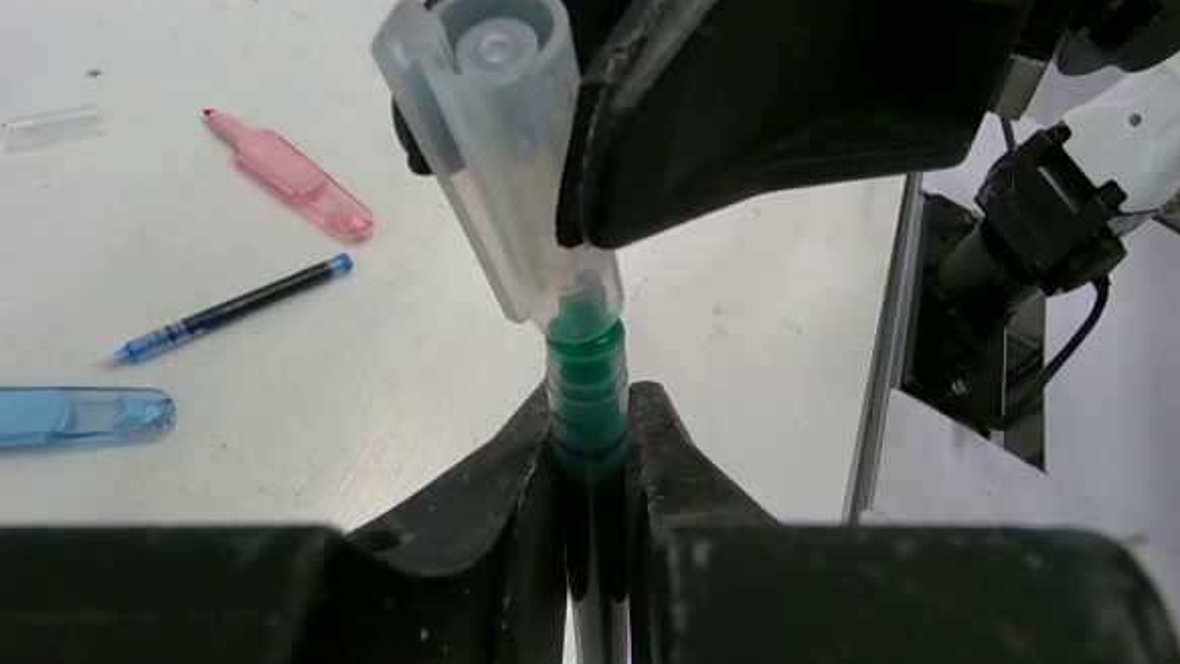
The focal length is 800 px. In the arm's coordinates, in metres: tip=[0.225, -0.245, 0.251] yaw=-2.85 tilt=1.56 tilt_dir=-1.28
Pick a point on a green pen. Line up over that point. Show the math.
Green pen: at (587, 367)
Going straight down, the gripper lands at: (604, 398)
Offset right in the picture ≈ -0.015 m
Offset up in the picture ≈ -0.026 m, ignoring height (the point only appears above the landing spot because of the viewpoint)
Picture right, in the arm's axes = (cos(yaw), sin(yaw)) = (cos(-2.85), sin(-2.85)) = (-0.958, -0.287)
Picture up, in the arm's axes = (-sin(yaw), cos(yaw)) = (0.287, -0.958)
Move = offset right × picture right + offset up × picture up = -0.015 × (-0.958, -0.287) + (-0.026) × (0.287, -0.958) = (0.007, 0.029) m
Target = tip + move = (0.225, -0.245) + (0.007, 0.029) = (0.232, -0.216) m
Distance to move = √(0.007² + 0.029²) = 0.030 m
Lined up already (within 0.02 m)? 0.030 ≥ 0.02, so no
